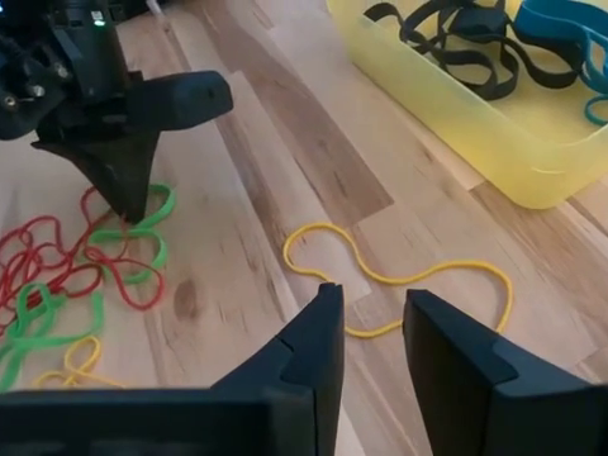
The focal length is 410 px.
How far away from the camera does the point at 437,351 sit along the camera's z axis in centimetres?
7.6

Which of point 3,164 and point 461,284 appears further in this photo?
point 3,164

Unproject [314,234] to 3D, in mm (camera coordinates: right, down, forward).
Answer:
(8, 5, 276)

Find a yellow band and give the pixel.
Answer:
(402,281)

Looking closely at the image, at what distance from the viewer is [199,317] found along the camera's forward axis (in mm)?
266

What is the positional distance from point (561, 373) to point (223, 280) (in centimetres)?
23.6

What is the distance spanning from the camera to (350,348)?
0.226 metres

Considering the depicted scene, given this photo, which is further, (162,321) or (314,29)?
(314,29)

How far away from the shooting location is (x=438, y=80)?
0.242m

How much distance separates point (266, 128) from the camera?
0.350 meters

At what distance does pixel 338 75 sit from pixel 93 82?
204 millimetres

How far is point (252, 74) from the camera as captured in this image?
400mm

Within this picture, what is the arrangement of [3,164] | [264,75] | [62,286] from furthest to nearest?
[3,164]
[264,75]
[62,286]

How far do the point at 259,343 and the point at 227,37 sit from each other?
34.7 centimetres

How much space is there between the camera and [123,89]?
0.246 meters

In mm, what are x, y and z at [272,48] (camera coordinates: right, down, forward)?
(-30, -179, 416)

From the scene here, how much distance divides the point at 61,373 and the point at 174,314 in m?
0.078

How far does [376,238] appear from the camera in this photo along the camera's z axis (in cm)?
26.1
